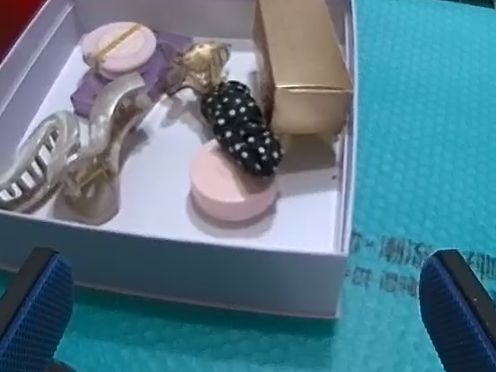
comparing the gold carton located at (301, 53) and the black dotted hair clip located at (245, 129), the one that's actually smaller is the black dotted hair clip.
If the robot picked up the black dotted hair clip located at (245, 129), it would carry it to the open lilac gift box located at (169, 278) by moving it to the left in the frame.
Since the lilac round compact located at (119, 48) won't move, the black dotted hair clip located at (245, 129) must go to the left in the image to meet it.
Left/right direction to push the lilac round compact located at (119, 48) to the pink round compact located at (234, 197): right.
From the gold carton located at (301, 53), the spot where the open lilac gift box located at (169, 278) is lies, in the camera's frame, 7 centimeters left, 11 centimeters down and 6 centimeters back.
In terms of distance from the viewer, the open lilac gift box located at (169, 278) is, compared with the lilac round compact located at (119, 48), closer.
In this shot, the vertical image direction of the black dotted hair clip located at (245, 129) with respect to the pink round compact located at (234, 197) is up.
